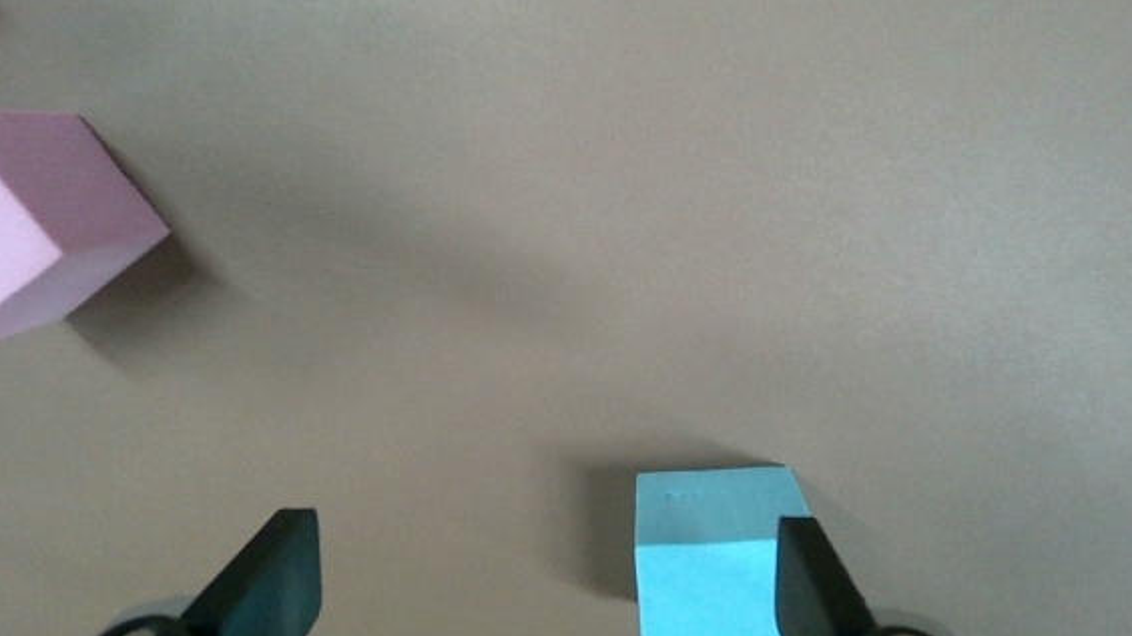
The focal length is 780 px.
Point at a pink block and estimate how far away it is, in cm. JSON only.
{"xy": [51, 221], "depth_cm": 25.8}
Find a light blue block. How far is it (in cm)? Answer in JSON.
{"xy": [705, 522], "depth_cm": 26.8}
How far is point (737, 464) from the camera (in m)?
0.312
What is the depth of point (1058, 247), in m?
0.292
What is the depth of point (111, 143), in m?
0.306
